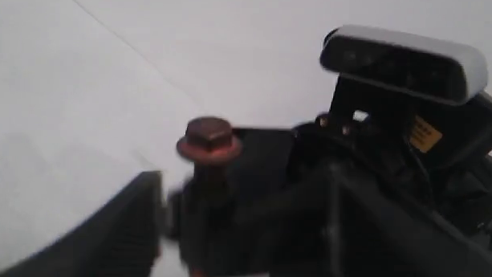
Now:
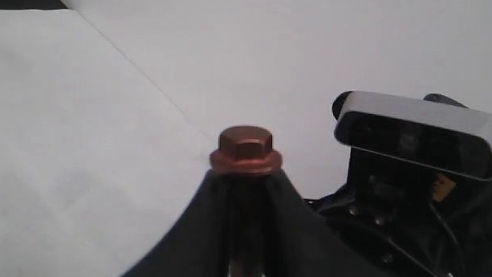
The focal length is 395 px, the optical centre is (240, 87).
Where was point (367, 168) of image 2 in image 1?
moved
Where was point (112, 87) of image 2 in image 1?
[77, 49]
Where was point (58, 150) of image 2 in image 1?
[20, 119]
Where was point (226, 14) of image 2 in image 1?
out of view
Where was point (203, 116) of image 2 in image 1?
[179, 77]
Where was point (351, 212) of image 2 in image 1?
moved
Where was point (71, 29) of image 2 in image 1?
out of view
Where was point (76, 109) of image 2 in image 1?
[37, 75]
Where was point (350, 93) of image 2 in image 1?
moved
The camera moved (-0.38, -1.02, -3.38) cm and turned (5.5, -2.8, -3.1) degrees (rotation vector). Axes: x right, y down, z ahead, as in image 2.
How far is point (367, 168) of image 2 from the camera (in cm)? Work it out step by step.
In image 1: it moved, so can't triangulate
Estimated depth ≈ 22.8 cm
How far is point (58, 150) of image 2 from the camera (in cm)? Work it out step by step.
In image 1: (20, 119)
Lens distortion: small
Corrected for the turn = (20, 119) rotated by (-5.5, 2.8, 3.1) degrees = (40, 145)
Parallax in x = 40 - 58 = -18 px
Pixels from centre = 40 - 240 = -200 px
Depth = (focal length × move right - pixels from centre × move ahead) / parallax = (395 × (-0.38) - (-200) × (-3.38)) / (-18) = (-150.1 - 676) / (-18) = -826.1 / (-18) = 45.9 cm
